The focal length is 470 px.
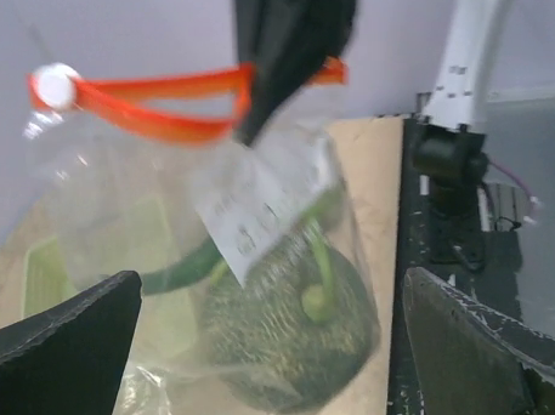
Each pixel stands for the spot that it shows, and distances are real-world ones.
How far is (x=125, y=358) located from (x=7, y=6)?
1.00 meters

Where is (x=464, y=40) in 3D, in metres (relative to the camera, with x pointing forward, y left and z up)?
(0.521, -0.212, 0.189)

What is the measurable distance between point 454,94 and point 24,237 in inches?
29.96

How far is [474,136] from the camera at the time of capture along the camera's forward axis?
0.54 meters

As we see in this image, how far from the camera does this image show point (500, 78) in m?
0.80

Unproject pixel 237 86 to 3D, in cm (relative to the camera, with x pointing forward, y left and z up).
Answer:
(24.2, 2.0, 6.2)

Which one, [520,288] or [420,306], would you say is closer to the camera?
[420,306]

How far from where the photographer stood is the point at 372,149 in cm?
80.3

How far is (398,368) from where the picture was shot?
0.53 meters

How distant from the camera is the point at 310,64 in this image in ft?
0.88

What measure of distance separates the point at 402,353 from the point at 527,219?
251 mm

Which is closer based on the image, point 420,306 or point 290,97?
point 420,306

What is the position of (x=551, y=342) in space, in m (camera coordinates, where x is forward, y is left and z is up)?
(0.093, -0.056, -0.028)

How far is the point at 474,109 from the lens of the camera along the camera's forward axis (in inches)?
20.81

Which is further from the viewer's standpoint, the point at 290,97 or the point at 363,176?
the point at 363,176

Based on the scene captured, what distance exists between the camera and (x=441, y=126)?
1.812 ft

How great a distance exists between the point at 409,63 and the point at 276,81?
0.65 m

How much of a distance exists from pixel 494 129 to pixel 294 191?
0.61 m

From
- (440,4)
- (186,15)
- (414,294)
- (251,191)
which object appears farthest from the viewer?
(186,15)

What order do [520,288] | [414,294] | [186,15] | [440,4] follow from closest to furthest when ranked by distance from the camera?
[414,294] < [520,288] < [440,4] < [186,15]

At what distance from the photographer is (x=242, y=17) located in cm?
24.5

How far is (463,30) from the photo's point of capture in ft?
1.71

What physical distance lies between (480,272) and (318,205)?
382mm
